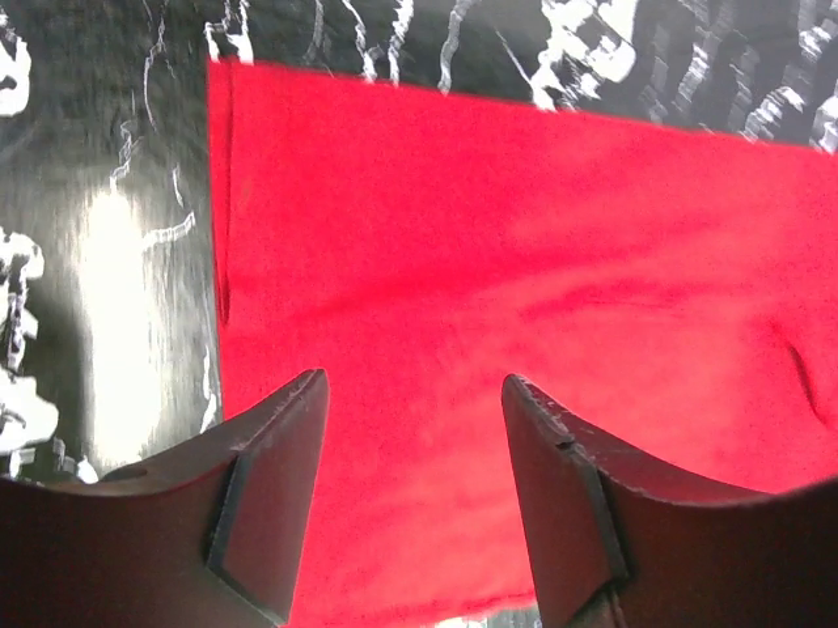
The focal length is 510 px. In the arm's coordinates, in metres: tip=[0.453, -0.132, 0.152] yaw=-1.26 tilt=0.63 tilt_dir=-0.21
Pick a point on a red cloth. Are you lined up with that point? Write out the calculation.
Red cloth: at (426, 245)
Going straight down, the gripper lands at: (329, 277)
Gap right in the image ~ 0.053 m
Gap up in the image ~ 0.014 m
Image right, in the arm's axes = (cos(yaw), sin(yaw)) = (cos(-1.26), sin(-1.26)) = (0.306, -0.952)
Image up, in the arm's axes = (-sin(yaw), cos(yaw)) = (0.952, 0.306)
Move = gap right * image right + gap up * image up = 0.053 * (0.306, -0.952) + 0.014 * (0.952, 0.306) = (0.030, -0.046) m
Target = tip + move = (0.453, -0.132) + (0.030, -0.046) = (0.483, -0.178) m
Distance to move = sqrt(0.030**2 + (-0.046)**2) = 0.055 m
Lined up (within 0.02 m)? 0.055 >= 0.02, so no
